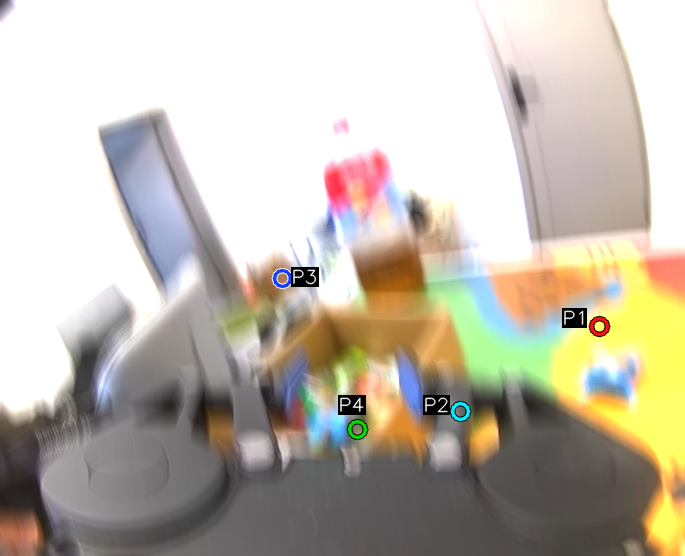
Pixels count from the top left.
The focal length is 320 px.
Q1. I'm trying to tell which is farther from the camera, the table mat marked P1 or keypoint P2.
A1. The table mat marked P1

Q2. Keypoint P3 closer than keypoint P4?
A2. No

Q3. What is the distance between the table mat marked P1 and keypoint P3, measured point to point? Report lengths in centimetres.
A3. 249.2 cm

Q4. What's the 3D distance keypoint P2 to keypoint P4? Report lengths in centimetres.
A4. 16.7 cm

